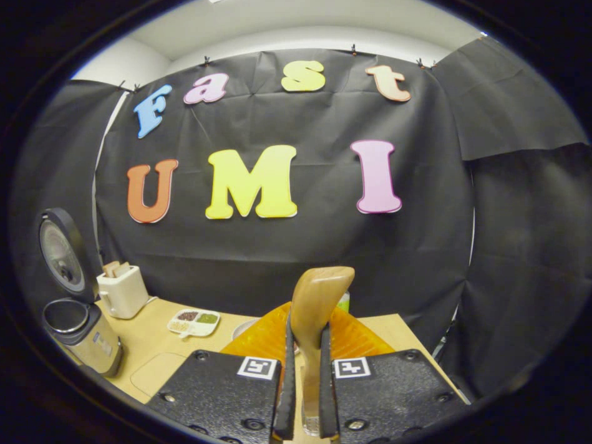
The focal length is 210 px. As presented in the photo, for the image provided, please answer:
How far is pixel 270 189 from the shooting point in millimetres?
730

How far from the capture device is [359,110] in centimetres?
68.8

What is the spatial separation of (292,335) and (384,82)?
1.103 meters

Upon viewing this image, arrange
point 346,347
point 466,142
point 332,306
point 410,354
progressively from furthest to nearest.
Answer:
point 466,142
point 332,306
point 346,347
point 410,354

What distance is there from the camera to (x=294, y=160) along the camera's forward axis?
2.383ft

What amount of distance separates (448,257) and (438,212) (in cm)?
23.1

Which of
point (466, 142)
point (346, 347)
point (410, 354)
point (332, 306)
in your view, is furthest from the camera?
point (466, 142)

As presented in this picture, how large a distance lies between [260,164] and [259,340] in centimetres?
72.9

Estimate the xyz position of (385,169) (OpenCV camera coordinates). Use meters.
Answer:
(0.337, -0.230, 0.685)

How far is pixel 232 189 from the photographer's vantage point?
0.737m

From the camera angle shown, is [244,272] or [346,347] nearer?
[346,347]

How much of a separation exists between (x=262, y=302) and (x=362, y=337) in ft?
2.378

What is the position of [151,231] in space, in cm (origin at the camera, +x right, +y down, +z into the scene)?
(-65.0, 4.2, 72.5)

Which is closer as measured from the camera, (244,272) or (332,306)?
(332,306)

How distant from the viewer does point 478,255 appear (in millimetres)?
572

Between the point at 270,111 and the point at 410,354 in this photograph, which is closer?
the point at 410,354

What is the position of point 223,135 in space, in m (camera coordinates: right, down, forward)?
(-0.310, -0.413, 0.736)

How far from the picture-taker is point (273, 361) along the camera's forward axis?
6.2cm

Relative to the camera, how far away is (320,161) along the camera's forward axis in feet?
2.354

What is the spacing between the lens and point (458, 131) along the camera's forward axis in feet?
2.017

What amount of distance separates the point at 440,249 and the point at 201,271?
0.994 metres

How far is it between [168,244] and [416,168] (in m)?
1.099

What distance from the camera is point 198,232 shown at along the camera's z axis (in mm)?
733
